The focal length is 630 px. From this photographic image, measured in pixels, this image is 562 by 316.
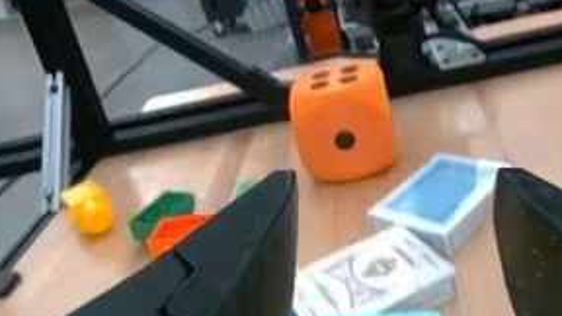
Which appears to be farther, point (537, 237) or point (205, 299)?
point (537, 237)

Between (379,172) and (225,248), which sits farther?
(379,172)

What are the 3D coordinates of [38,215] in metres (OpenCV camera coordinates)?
(-0.233, 0.053, 0.642)

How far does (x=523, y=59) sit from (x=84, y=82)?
0.470m

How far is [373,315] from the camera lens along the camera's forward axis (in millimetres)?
347

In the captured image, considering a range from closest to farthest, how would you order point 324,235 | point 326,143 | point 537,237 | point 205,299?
1. point 205,299
2. point 537,237
3. point 324,235
4. point 326,143

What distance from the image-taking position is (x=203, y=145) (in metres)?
0.687

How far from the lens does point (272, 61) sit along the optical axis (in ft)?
9.925

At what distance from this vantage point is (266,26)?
283.5 cm

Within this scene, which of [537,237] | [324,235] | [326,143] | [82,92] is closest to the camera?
[537,237]

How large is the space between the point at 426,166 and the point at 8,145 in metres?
0.539

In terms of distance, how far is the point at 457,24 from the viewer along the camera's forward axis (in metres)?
0.676

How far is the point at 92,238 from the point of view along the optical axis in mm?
562

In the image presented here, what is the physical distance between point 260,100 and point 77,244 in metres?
0.246

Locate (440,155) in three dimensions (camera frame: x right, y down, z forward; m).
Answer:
(0.124, -0.003, 0.484)

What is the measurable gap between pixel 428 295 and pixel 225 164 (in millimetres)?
310

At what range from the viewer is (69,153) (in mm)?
672

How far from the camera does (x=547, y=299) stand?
0.274ft

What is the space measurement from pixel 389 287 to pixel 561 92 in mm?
315

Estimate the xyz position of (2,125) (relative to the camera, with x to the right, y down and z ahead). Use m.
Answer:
(-1.441, -0.178, 3.413)

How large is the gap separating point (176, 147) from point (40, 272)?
8.36 inches

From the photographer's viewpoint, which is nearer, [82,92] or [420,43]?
[420,43]

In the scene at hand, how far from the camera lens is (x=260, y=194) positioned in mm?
95
